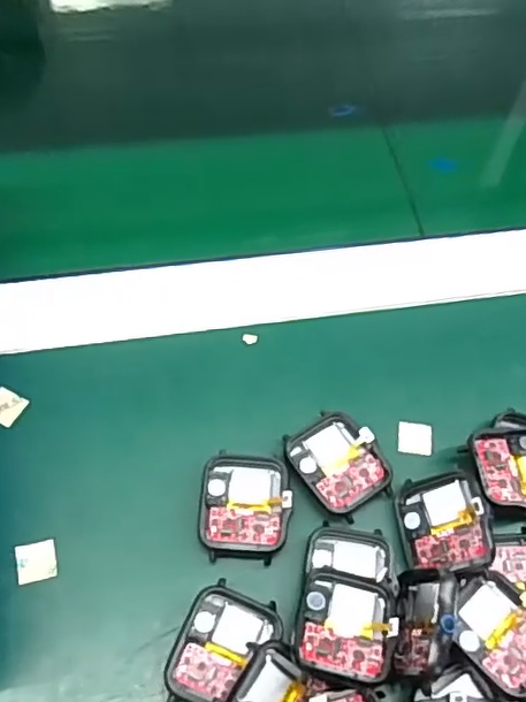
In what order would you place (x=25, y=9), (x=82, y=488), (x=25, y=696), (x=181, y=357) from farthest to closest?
(x=25, y=9)
(x=181, y=357)
(x=82, y=488)
(x=25, y=696)

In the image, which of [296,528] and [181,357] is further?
[181,357]

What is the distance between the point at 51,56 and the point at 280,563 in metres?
1.002

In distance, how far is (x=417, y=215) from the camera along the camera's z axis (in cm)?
107.6

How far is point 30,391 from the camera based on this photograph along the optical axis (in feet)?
1.014

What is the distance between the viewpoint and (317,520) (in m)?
0.278

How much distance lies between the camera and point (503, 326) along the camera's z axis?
340 millimetres

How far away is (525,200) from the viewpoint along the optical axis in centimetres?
93.2

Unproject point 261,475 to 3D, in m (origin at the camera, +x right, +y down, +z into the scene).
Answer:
(0.000, 0.056, 0.286)

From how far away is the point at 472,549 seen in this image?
26.0 centimetres

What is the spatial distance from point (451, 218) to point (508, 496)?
850mm

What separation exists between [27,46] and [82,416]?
2.823 ft

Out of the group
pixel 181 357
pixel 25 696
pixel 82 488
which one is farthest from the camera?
pixel 181 357

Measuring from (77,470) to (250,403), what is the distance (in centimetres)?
8.4

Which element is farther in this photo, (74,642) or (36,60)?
(36,60)

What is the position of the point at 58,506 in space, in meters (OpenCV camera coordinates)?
(-0.089, 0.068, 0.280)

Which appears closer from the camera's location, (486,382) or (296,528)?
(296,528)

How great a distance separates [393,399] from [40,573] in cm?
17.7

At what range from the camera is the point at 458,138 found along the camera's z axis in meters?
1.012

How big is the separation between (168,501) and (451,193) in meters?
0.888

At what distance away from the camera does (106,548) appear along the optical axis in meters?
0.271

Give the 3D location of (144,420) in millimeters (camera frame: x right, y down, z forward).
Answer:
(-55, 33, 303)

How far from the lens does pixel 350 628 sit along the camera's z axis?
0.242 meters
